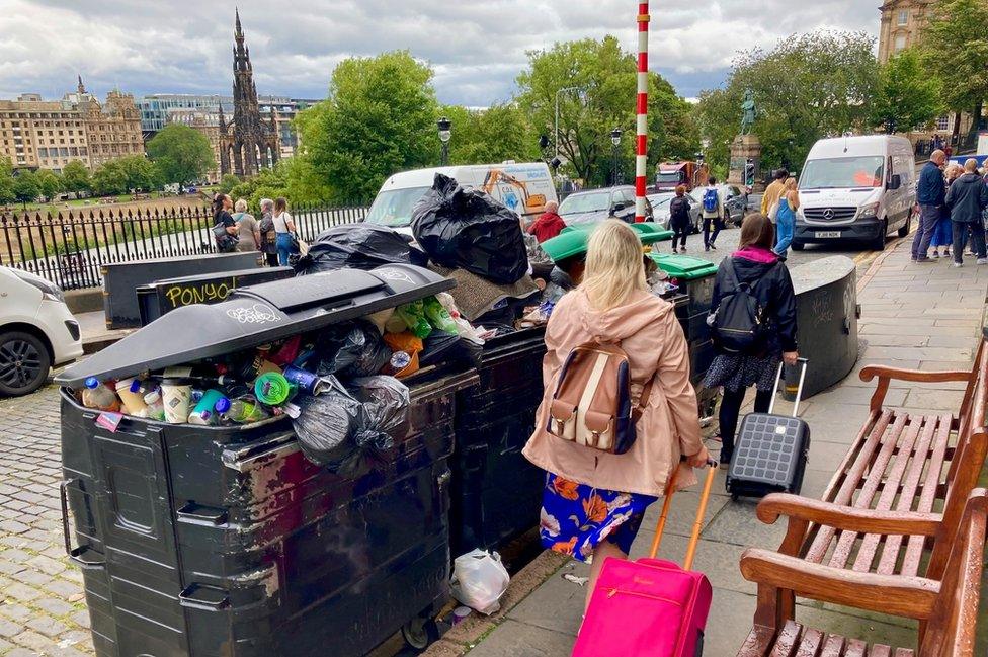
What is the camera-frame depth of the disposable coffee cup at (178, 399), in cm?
237.5
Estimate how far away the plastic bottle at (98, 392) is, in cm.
256.8
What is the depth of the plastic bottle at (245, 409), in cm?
237.5
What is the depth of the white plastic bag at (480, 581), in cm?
333.8
